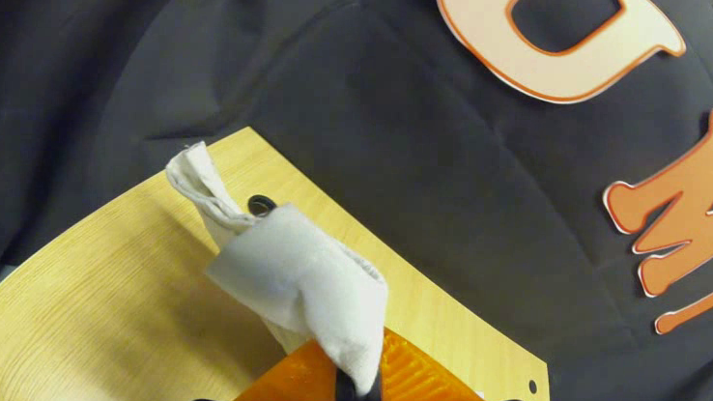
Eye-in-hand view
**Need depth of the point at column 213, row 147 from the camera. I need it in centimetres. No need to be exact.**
Roughly 51 centimetres.

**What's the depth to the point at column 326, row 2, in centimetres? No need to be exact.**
It's roughly 38 centimetres from the lens.

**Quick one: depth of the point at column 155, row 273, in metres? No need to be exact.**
0.30 metres.

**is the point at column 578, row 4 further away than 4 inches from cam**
yes

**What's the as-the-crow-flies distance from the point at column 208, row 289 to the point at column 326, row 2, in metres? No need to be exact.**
Roughly 0.49 metres in a straight line.

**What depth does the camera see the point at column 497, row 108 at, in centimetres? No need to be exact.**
39 centimetres from the camera.

